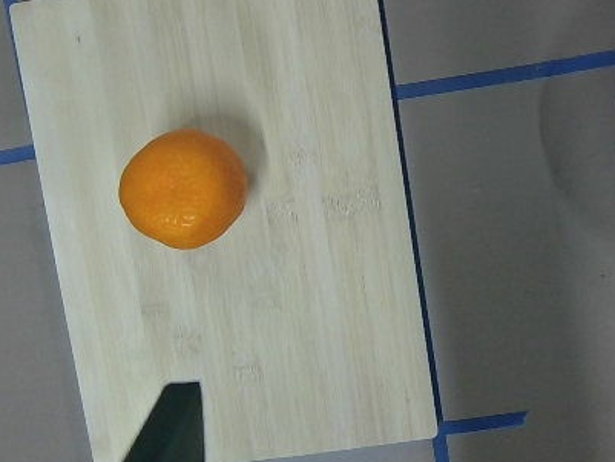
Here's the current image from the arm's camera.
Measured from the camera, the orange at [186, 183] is 41.2 centimetres away.
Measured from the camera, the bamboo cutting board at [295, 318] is 48.9 centimetres away.
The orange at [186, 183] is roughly 7.3 centimetres across.
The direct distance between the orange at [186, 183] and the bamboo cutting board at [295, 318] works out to 13.6 centimetres.
